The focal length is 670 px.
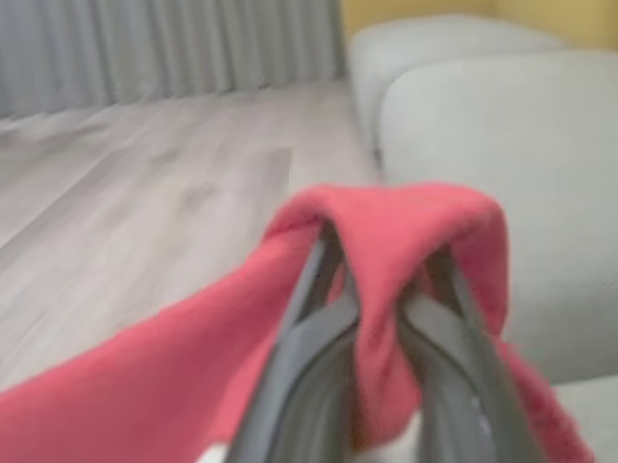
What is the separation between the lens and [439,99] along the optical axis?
3.722 ft

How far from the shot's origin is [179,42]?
3493 mm

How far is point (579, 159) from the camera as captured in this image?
2.354 ft

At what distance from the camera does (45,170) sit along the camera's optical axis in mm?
2446

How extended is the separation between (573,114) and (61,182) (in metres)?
1.824

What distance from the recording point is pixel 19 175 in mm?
2417

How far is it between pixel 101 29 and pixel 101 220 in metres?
1.986

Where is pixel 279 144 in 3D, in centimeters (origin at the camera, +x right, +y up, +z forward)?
(-10.2, 31.0, 235.4)

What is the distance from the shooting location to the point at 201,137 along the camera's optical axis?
2626 mm

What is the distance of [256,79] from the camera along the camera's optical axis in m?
3.561

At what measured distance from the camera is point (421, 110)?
3.675ft

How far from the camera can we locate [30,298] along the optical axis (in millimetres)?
1472

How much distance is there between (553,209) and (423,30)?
1629 millimetres

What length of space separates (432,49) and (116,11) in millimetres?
2262

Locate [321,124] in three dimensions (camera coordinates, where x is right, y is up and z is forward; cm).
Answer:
(5.0, 42.3, 259.2)

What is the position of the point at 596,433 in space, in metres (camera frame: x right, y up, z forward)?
(0.137, -0.097, 0.313)
